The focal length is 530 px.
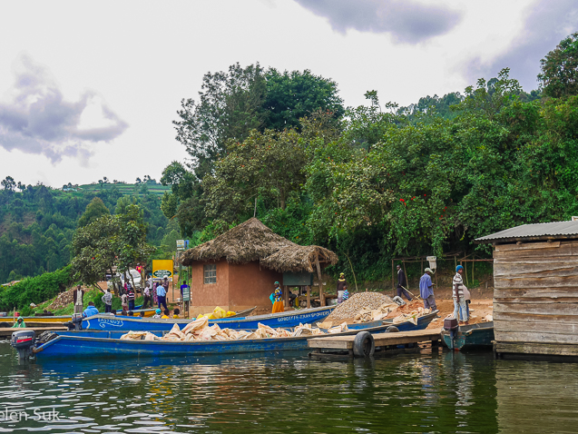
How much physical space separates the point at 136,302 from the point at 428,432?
34.5 meters

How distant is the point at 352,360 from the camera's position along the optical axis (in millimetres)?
13676

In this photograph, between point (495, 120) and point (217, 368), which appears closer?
point (217, 368)

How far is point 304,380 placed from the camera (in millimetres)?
10790

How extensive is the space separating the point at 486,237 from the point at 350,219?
11298mm

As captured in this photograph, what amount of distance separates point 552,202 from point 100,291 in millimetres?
32073

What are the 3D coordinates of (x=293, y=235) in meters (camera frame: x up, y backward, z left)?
(-1.07, -30.77, -0.26)

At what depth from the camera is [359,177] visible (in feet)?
81.0

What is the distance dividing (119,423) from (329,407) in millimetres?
3151

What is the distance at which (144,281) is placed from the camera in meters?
36.8

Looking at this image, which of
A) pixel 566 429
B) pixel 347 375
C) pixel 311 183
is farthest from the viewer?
pixel 311 183

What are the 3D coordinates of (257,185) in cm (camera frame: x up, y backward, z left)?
(186, -3162, 189)

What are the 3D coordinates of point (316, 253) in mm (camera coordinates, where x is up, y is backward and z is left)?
(-1535, -22253, -1136)

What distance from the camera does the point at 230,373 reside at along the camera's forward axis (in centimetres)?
1225

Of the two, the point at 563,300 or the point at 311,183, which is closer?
the point at 563,300

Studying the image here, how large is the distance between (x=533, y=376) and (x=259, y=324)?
316 inches

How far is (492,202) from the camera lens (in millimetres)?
23258

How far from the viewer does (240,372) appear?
12.3 meters

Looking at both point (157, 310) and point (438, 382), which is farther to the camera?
point (157, 310)

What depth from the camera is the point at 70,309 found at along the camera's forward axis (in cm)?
4155

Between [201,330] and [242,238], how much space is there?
351 inches

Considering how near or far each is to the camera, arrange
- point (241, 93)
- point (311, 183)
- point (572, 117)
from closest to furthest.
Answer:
point (572, 117), point (311, 183), point (241, 93)

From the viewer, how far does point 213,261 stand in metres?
24.2
